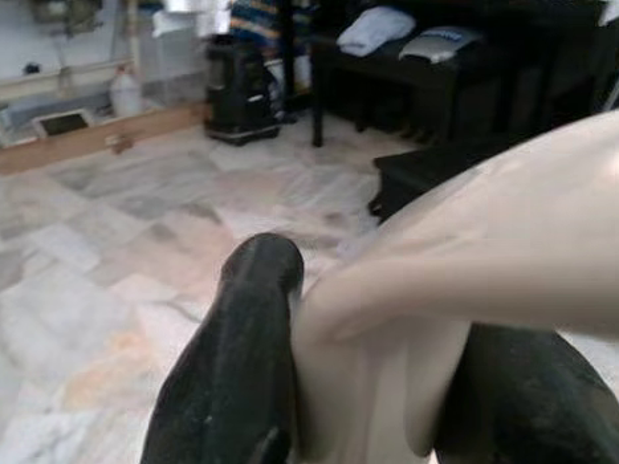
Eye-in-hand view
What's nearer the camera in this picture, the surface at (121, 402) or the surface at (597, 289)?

The surface at (597, 289).

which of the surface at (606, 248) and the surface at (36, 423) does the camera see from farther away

The surface at (36, 423).

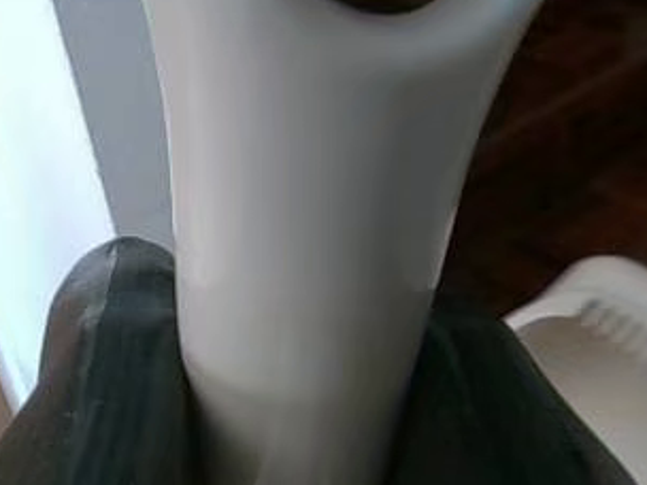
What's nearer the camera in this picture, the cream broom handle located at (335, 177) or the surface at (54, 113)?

The cream broom handle located at (335, 177).

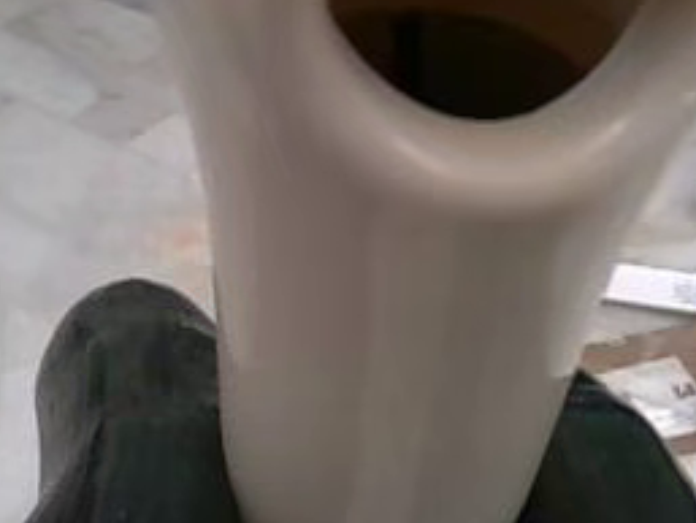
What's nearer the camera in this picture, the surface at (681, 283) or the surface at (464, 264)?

The surface at (464, 264).

